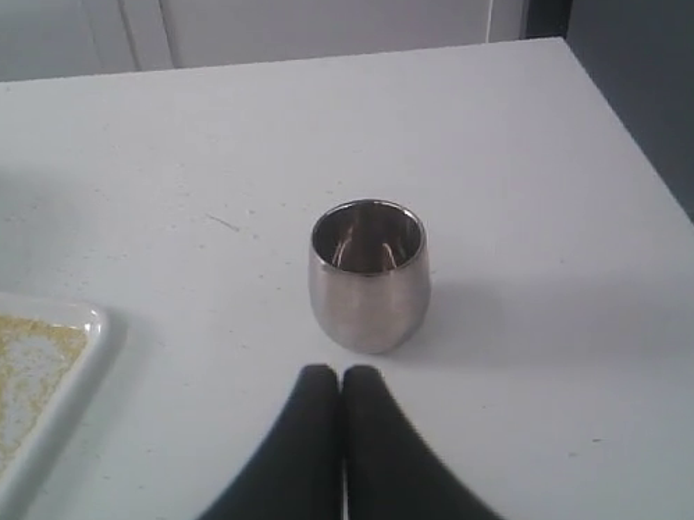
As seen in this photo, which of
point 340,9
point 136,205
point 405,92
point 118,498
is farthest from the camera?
point 340,9

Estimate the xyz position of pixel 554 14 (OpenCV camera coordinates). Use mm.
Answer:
(247, -293, 824)

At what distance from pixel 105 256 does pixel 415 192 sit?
0.774 feet

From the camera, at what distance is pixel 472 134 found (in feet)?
1.931

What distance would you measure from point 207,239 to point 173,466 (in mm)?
183

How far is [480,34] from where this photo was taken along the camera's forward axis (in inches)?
35.04

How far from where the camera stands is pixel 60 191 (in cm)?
54.9

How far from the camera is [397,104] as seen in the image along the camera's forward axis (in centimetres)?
63.0

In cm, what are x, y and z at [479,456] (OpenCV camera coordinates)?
(6.9, 10.2, 36.4)

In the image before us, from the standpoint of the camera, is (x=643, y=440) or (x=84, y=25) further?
(x=84, y=25)

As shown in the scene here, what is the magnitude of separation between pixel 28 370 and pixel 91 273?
0.086 m

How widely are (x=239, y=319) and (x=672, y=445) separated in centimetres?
25.5

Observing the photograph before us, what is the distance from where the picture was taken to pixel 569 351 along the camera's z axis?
41.3cm

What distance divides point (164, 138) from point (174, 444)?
31.6 cm

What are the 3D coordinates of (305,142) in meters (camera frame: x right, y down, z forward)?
(-0.036, -0.102, 0.591)

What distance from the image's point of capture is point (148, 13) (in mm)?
854

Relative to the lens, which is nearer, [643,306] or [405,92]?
[643,306]

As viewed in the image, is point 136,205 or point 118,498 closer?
point 118,498

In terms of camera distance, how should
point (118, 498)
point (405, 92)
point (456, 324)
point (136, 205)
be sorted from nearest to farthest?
point (118, 498)
point (456, 324)
point (136, 205)
point (405, 92)

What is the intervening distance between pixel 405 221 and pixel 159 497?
0.201 metres

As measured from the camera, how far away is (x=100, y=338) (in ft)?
1.402

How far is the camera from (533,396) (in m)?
0.390

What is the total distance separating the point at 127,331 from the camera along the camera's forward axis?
436 mm
